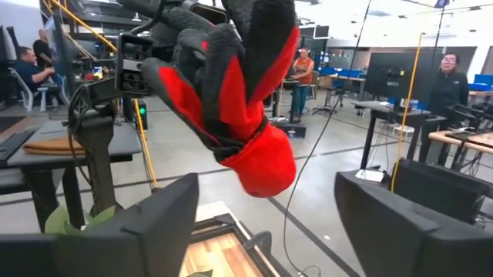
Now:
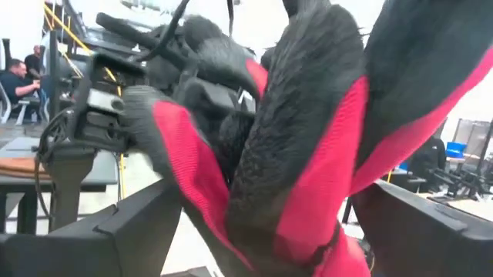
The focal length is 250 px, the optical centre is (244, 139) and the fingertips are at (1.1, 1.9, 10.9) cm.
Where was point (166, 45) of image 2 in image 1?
[161, 13]
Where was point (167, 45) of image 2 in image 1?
[163, 13]
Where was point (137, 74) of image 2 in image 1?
[148, 44]
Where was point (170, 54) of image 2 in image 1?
[167, 20]
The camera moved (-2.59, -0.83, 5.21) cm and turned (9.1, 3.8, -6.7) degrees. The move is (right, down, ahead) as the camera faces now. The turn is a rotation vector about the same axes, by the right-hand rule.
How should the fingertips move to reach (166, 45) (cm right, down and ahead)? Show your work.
Match in image 1: (161, 13)
Lens distortion: small
Corrected for the turn = (161, 13) rotated by (-9.1, -3.8, 6.7) degrees = (161, 48)
Shift in x = 161 - 166 = -5 px, too small to triangulate
Depth by eye ≈ 24.0 cm
Right of the camera = (x - centre x) * depth / focal length = (166 - 244) * 24.0 / 250 = -7.5 cm
Down from the camera = (y - centre y) * depth / focal length = (45 - 139) * 24.0 / 250 = -9.0 cm
Offset = (right, down, depth) - fingertips = (-7.5, -9.0, 24.0) - (1.1, 1.9, 10.9) = (-8.6, -10.9, 13.1) cm
Between the fingers? no
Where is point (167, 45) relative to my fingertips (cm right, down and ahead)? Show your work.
Match in image 1: (163, 13)
Lens distortion: small
Corrected for the turn = (163, 13) rotated by (-9.1, -3.8, 6.7) degrees = (163, 48)
Shift in x = 163 - 167 = -4 px, too small to triangulate
Depth by eye ≈ 24.1 cm
Right of the camera = (x - centre x) * depth / focal length = (167 - 244) * 24.1 / 250 = -7.4 cm
Down from the camera = (y - centre y) * depth / focal length = (45 - 139) * 24.1 / 250 = -9.1 cm
Offset = (right, down, depth) - fingertips = (-7.4, -9.1, 24.1) - (1.1, 1.9, 10.9) = (-8.5, -11.0, 13.2) cm
Between the fingers? no
